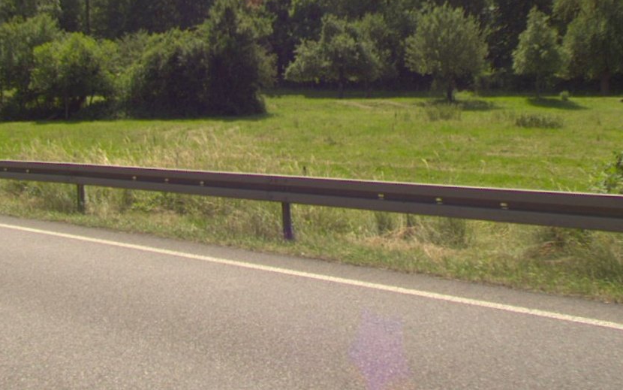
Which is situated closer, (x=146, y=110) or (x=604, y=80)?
(x=146, y=110)

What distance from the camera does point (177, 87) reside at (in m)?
50.3

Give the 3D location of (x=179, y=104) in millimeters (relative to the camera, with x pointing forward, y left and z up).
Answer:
(50975, 9172, 6111)

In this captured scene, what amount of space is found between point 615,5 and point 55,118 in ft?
165

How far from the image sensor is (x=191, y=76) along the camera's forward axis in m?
49.9

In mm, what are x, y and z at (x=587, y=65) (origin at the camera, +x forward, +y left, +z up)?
(70893, -25736, 11854)

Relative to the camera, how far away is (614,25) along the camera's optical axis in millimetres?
67734

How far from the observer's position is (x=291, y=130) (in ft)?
135

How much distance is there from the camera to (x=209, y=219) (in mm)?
11131

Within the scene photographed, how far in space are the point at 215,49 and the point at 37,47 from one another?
13864 millimetres

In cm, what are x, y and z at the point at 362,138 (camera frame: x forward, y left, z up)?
(3515, -233, 260)

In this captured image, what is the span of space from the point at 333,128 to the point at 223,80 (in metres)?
12.4

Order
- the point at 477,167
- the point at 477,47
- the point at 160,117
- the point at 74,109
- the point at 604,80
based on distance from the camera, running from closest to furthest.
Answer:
the point at 477,167 → the point at 160,117 → the point at 74,109 → the point at 477,47 → the point at 604,80

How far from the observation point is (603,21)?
66.5 m

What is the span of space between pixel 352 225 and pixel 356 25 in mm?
69309

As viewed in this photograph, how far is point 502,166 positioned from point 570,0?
160ft

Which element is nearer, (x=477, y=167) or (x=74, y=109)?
(x=477, y=167)

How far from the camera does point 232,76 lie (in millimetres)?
50642

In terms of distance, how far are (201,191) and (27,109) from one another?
164 ft

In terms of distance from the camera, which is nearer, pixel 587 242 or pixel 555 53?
pixel 587 242

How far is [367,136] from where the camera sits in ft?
117

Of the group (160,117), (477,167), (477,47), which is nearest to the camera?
(477,167)

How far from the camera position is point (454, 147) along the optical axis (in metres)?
31.0
